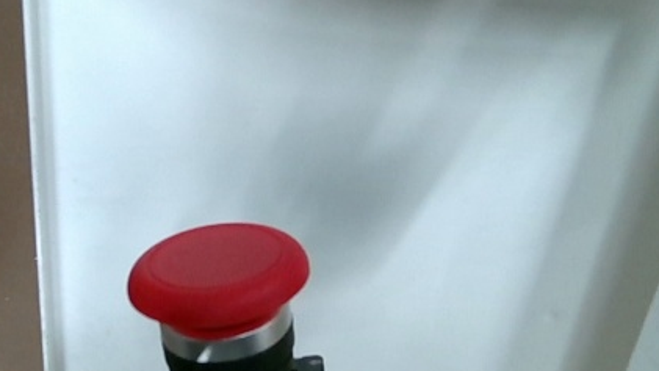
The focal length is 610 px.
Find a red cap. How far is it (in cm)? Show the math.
Pixel: (212, 280)
Opposite edges: (129, 281), (304, 281)
Size in the image = 304 - 129 = 175 px
Actual size ≈ 3.8 cm
Distance = focal length * actual size / size in the image = 610 * 3.8 / 175 = 13.2 cm
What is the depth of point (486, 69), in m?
0.196
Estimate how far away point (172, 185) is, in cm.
20.1
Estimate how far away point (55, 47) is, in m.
0.173
